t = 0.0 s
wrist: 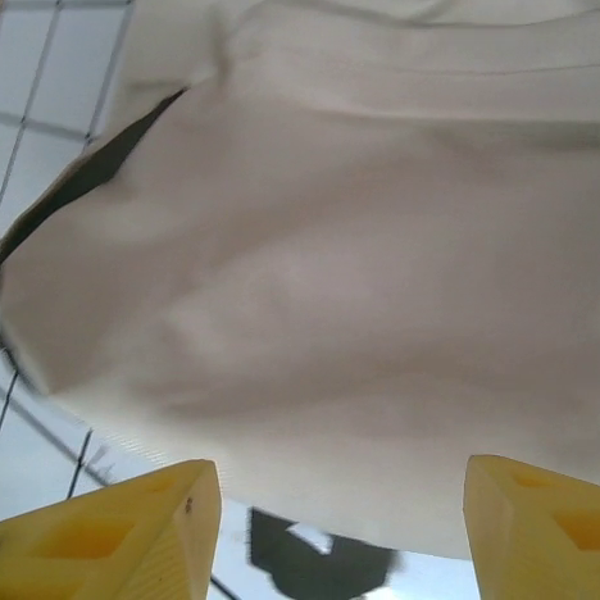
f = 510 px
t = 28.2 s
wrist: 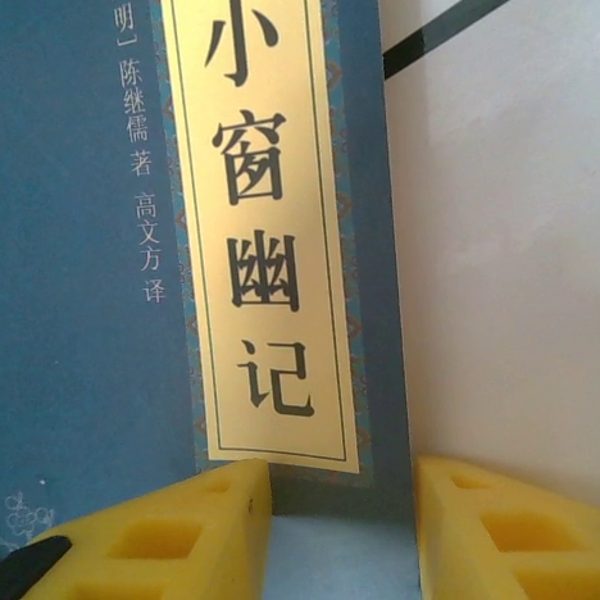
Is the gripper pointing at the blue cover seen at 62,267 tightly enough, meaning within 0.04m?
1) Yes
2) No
2)
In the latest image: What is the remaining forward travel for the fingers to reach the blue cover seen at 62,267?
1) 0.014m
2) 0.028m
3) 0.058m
2)
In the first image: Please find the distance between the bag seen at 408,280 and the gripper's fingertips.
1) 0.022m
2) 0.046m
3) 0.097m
3)
